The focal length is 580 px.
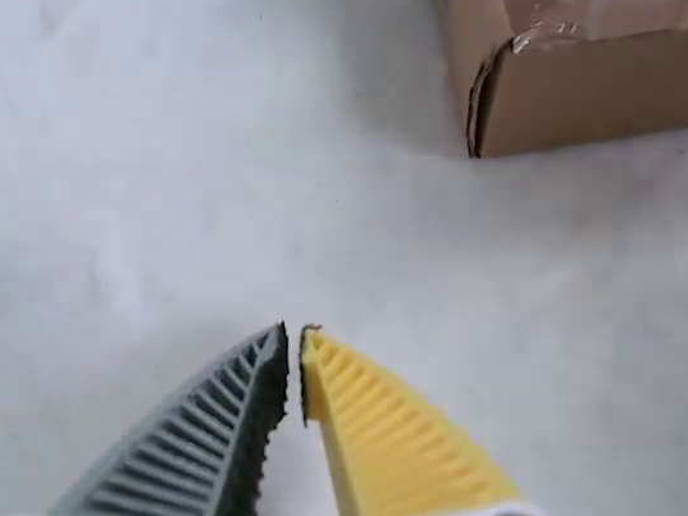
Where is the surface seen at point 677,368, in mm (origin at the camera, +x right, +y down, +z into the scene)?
(84, 28, 150)

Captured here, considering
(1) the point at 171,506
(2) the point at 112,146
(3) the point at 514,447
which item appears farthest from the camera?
(2) the point at 112,146

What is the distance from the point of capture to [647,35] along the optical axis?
124 mm

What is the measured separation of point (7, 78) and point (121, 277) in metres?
0.094

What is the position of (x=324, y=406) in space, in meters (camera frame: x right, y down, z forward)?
(-0.004, 0.028, 0.109)

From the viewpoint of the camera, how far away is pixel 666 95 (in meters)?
0.150

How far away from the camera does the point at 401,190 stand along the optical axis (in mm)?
174

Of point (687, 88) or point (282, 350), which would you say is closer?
point (282, 350)

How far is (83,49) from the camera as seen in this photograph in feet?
0.671

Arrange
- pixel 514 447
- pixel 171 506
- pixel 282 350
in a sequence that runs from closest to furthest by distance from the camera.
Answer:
pixel 171 506 < pixel 282 350 < pixel 514 447

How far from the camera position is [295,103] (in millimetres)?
188

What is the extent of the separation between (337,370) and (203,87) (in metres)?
0.122

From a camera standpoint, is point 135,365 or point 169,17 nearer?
point 135,365

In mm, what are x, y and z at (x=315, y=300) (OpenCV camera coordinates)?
(-8, 12, 164)

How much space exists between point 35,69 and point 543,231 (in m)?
0.181

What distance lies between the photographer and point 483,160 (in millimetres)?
174

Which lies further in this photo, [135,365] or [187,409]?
[135,365]

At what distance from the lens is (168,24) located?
20.5 cm

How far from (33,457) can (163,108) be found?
11.3 cm

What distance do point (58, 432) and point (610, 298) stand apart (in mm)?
154

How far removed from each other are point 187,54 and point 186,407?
0.142 metres

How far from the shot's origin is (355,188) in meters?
0.175

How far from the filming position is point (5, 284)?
17.5 cm
